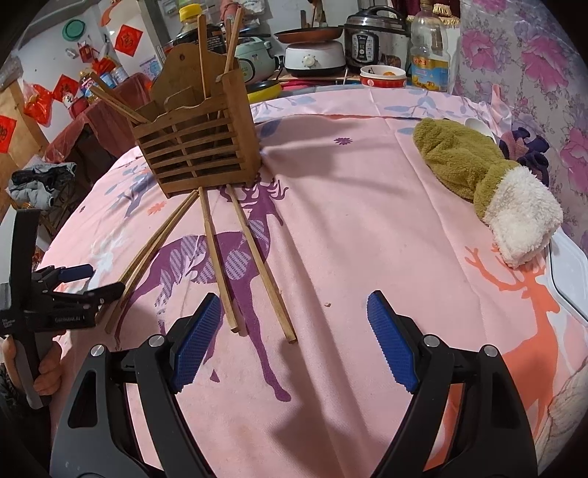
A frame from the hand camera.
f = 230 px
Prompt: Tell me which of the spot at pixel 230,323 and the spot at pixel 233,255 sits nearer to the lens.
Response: the spot at pixel 230,323

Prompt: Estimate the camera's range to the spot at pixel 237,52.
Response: 601 mm

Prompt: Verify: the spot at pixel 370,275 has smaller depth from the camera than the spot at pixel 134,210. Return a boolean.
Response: true

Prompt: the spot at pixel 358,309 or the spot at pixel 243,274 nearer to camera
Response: the spot at pixel 358,309

